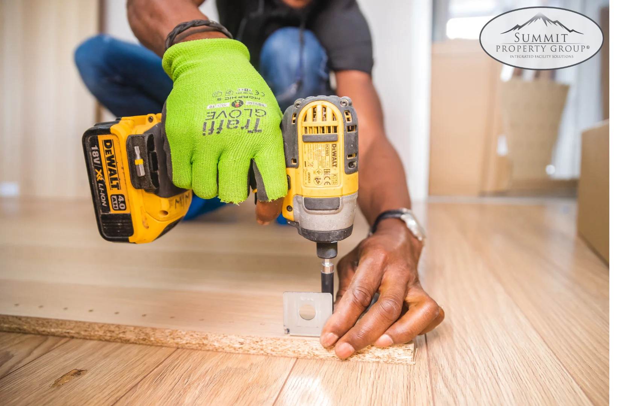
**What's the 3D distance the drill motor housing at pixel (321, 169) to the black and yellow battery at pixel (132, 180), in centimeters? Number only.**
16.8

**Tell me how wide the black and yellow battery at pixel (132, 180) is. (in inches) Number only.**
2.7

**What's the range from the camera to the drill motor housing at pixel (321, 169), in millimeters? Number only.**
377

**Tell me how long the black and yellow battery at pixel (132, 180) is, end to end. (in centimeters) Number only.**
11.1

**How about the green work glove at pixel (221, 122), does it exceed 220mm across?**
no

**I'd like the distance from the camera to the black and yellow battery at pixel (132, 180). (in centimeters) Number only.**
42.1

